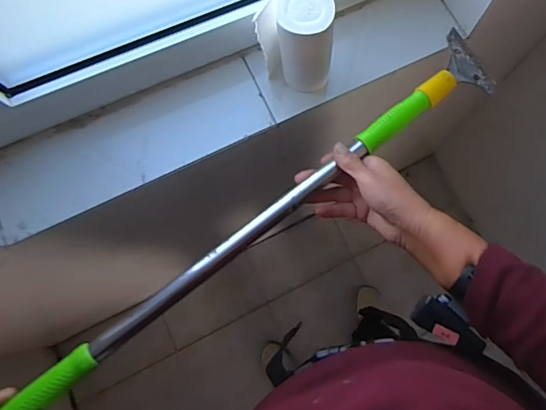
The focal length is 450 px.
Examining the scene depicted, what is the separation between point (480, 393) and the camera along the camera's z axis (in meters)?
0.32

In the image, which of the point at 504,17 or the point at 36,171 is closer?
the point at 36,171

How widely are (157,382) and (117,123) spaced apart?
956 mm

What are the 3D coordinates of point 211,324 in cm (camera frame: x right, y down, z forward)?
(-16.2, 32.7, 135.5)

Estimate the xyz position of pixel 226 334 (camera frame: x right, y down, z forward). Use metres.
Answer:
(-0.122, 0.363, 1.386)

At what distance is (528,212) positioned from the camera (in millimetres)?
1074

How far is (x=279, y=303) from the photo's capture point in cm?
140.0

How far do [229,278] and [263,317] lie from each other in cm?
17.2

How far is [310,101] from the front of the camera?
0.58 meters

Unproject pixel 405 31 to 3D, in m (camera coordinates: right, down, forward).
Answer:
(0.234, -0.307, 0.736)

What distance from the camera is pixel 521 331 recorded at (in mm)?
378

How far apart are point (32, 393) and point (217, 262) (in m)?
0.19

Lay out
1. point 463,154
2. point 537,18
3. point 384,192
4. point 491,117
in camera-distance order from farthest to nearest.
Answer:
point 463,154 → point 491,117 → point 537,18 → point 384,192

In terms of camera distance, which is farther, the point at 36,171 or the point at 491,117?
the point at 491,117

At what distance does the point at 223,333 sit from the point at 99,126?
95.7 centimetres

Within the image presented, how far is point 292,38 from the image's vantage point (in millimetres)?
456

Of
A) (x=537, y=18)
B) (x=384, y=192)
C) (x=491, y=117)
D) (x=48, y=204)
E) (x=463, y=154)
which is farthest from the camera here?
(x=463, y=154)

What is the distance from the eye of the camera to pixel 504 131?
1.09m

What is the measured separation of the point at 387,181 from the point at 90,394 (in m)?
1.17

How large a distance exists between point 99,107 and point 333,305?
0.98 m

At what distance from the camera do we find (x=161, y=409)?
1.34 m

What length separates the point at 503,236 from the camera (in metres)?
1.21
